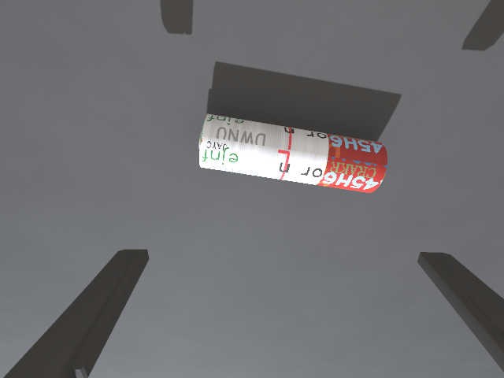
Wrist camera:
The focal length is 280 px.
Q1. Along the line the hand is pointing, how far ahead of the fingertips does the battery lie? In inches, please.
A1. 1.0

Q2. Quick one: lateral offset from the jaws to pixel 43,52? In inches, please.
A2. left 3.4

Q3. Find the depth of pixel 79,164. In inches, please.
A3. 5.3

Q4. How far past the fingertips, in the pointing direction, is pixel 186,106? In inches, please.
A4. 1.7

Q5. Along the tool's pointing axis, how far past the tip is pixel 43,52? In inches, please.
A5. 1.5

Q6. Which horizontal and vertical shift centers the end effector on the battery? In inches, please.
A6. right 0.2, up 1.0

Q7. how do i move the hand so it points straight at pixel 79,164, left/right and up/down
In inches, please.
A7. left 3.7, up 0.5

